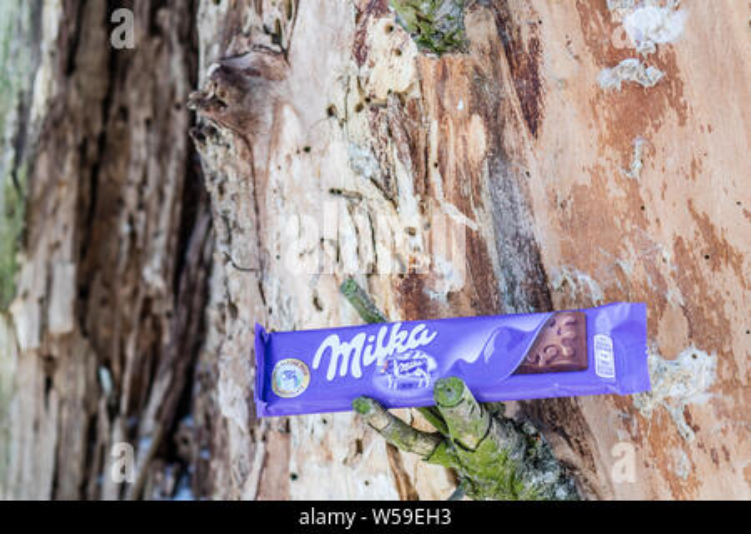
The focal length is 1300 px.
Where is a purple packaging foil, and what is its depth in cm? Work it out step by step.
Pixel: (453, 354)
Edges: (256, 377), (643, 347)
Apparent size = sqrt((643 - 256)^2 + (377 - 347)^2) = 388 px
True size: about 15.4 cm
Distance from the camera = focal length * true size / apparent size = 1300 * 15.4 / 388 = 51.6 cm
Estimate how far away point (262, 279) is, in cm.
61.6
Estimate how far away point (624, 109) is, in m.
0.519
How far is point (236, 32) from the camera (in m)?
0.607
